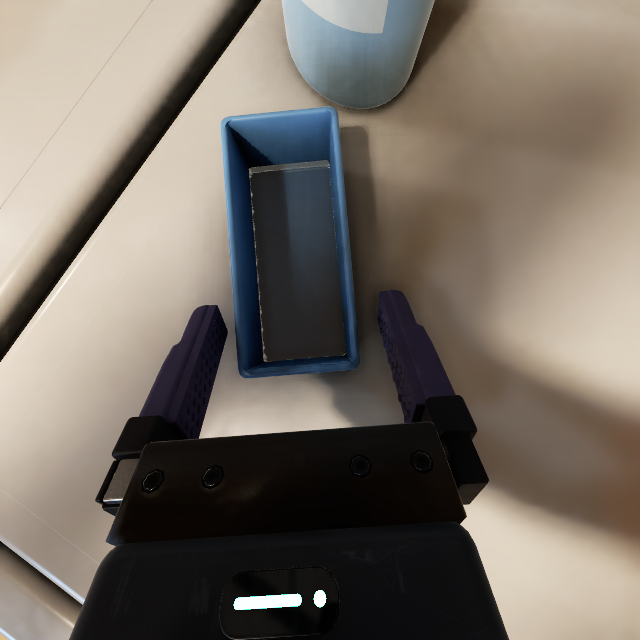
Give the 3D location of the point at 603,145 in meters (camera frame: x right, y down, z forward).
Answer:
(0.162, -0.100, 0.167)

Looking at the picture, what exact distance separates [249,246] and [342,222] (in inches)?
2.03

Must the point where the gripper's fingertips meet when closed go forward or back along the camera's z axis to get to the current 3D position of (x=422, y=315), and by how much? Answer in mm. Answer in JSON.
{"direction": "forward", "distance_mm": 35}

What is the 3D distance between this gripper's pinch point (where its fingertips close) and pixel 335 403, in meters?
0.063

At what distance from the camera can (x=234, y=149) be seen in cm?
13.4

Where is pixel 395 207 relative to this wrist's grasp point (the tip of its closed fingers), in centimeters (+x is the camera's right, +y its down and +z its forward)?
(5.2, -6.1, 3.8)

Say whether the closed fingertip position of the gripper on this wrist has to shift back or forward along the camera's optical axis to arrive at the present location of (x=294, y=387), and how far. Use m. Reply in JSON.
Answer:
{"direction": "forward", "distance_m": 0.035}

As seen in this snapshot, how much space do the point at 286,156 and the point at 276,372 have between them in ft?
0.369

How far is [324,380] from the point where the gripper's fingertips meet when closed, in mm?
53

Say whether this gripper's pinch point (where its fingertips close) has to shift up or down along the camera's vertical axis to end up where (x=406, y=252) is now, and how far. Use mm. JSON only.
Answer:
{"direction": "up", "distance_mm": 35}

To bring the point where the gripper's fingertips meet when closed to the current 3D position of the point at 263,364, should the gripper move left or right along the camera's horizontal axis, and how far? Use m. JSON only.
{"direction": "left", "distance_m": 0.019}

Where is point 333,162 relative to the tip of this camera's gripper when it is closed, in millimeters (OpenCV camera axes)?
(15, -69, 4)

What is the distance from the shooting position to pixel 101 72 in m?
0.176

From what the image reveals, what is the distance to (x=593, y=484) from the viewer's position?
0.159m

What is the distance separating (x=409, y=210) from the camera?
0.551ft

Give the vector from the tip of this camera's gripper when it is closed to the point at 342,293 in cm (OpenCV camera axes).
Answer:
(2.0, -1.0, 2.0)

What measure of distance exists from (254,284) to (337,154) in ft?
0.235

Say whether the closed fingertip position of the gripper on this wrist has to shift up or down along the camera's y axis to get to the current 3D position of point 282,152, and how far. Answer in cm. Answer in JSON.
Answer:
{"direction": "up", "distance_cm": 8.2}

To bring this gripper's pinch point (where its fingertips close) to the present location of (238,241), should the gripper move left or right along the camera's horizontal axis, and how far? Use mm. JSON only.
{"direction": "left", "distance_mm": 27}

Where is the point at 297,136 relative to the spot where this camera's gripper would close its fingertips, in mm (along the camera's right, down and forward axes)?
(-2, -83, 8)
